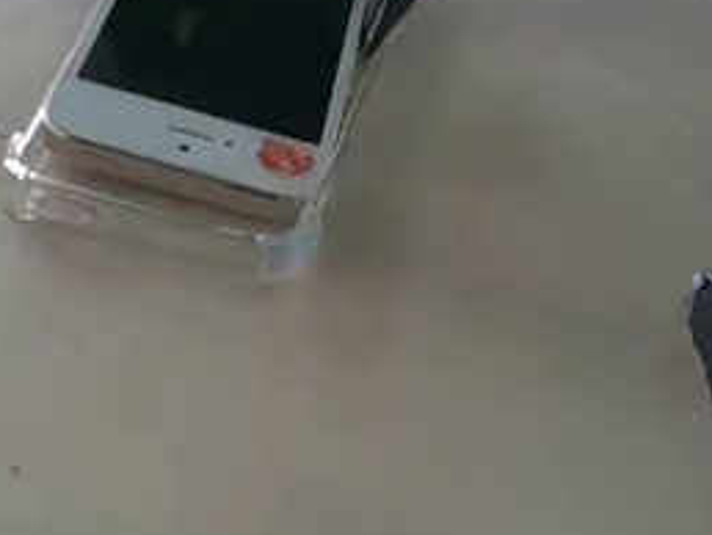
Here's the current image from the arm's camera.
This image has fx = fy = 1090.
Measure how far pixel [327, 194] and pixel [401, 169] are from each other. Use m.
~0.018 m.
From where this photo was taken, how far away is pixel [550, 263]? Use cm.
~20.8 cm.
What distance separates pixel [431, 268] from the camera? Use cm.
~20.0 cm.
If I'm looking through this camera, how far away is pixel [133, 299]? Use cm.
~18.0 cm.
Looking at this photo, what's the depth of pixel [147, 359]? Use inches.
~6.7 in.
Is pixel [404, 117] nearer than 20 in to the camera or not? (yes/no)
Yes.
